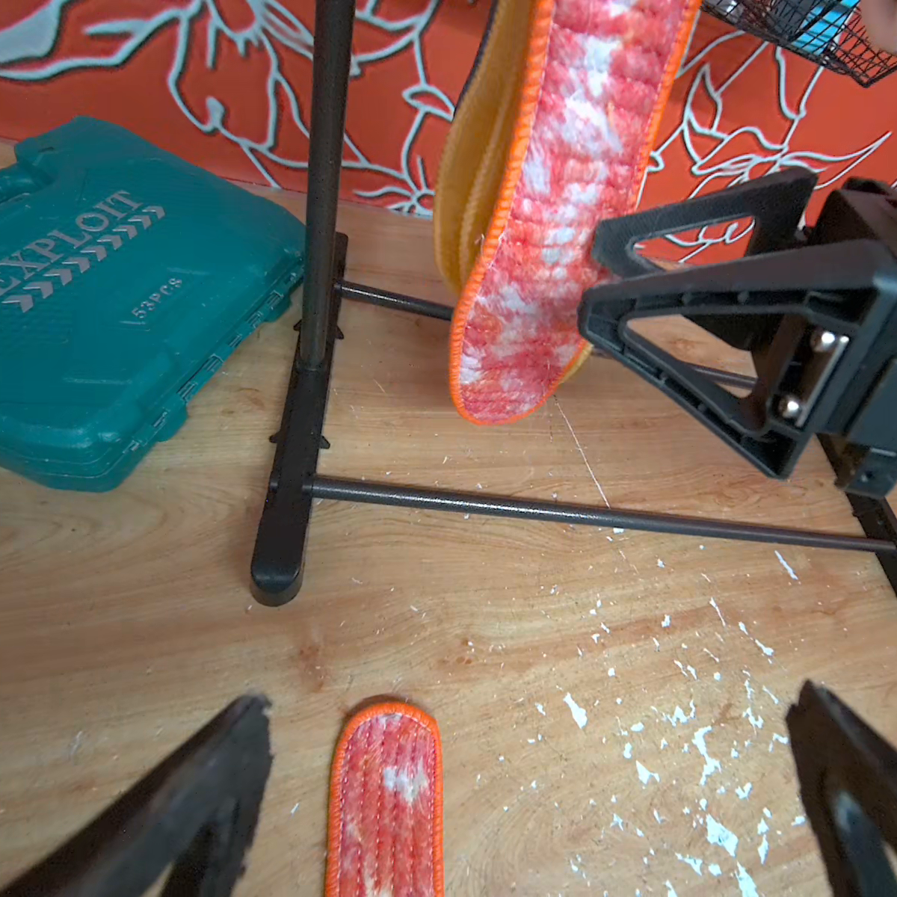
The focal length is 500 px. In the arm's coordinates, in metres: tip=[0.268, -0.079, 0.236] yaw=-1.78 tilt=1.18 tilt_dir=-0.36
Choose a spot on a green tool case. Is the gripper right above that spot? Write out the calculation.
Green tool case: at (42, 312)
Going straight down, the gripper lands at: (369, 815)
Gap right in the image ≈ -0.225 m
Gap up in the image ≈ 0.209 m
Image right, in the arm's axes = (cos(yaw), sin(yaw)) = (cos(-1.78), sin(-1.78)) = (-0.208, -0.978)
Image up, in the arm's axes = (-sin(yaw), cos(yaw)) = (0.978, -0.208)
Move = gap right × image right + gap up × image up = -0.225 × (-0.208, -0.978) + 0.209 × (0.978, -0.208) = (0.251, 0.177) m
New position = tip + move = (0.268, -0.079) + (0.251, 0.177) = (0.519, 0.098) m
Length of the move = √(0.251² + 0.177²) = 0.307 m
Lined up (within 0.02 m)? 0.307 ≥ 0.02, so no
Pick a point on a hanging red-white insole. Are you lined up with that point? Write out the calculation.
Hanging red-white insole: at (532, 233)
Going straight down, the gripper lands at: (369, 815)
Gap right in the image ≈ 0.007 m
Gap up in the image ≈ 0.158 m
Image right, in the arm's axes = (cos(yaw), sin(yaw)) = (cos(-1.78), sin(-1.78)) = (-0.208, -0.978)
Image up, in the arm's axes = (-sin(yaw), cos(yaw)) = (0.978, -0.208)
Move = gap right × image right + gap up × image up = 0.007 × (-0.208, -0.978) + 0.158 × (0.978, -0.208) = (0.153, -0.040) m
New position = tip + move = (0.268, -0.079) + (0.153, -0.040) = (0.421, -0.119) m
Length of the move = √(0.153² + (-0.040)²) = 0.158 m
Lined up (within 0.02 m)? 0.158 ≥ 0.02, so no
